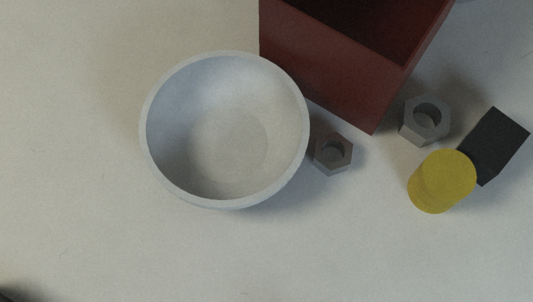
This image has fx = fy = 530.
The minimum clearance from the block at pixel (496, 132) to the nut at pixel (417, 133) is 11 mm.
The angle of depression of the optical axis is 69°.
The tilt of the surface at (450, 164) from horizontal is 0°.
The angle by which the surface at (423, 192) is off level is 90°.
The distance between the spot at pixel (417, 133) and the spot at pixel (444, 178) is 45 mm.
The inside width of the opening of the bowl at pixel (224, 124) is 102 mm.
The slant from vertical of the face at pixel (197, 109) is 57°.
